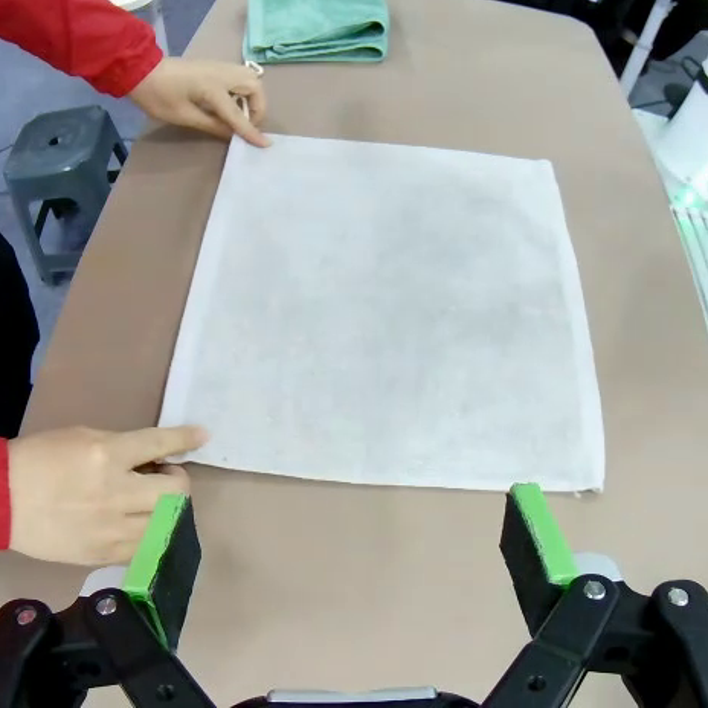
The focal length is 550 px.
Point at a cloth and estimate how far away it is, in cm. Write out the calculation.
Location: (383, 330)
Opposite edges: (187, 298), (586, 331)
Size in pixels = √((586 − 187)² + (331 − 298)²) = 400 px
True size ≈ 34.1 cm
Distance from the camera = focal length × true size ÷ size in pixels = 550 × 34.1 ÷ 400 = 46.9 cm
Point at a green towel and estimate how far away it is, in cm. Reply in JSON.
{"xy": [298, 22], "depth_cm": 63.6}
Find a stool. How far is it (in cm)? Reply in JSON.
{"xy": [57, 167], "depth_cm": 116.1}
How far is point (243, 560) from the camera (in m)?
0.349
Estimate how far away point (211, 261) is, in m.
0.465
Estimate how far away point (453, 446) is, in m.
0.397
